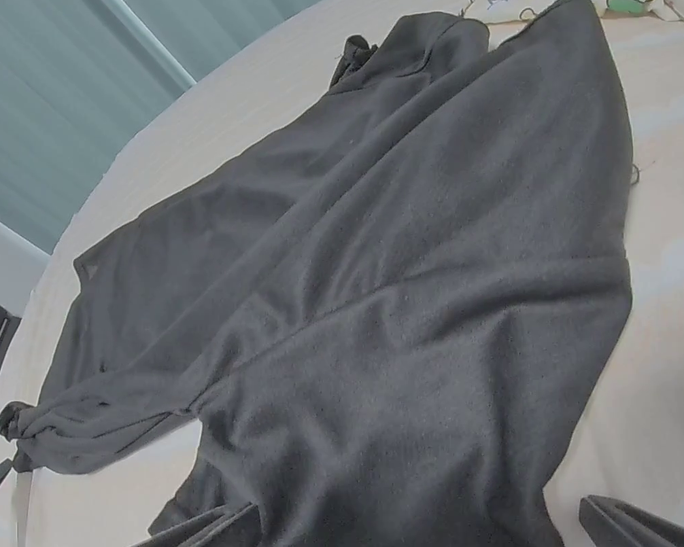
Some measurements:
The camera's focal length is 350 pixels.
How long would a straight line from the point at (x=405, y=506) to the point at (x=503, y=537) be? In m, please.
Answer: 0.029
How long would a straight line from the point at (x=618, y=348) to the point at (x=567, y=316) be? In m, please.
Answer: 0.019
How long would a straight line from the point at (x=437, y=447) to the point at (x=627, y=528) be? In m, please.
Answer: 0.057
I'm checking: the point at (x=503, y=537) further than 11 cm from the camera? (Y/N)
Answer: N
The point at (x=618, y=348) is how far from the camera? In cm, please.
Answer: 8.5
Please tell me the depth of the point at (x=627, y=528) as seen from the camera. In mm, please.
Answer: 47
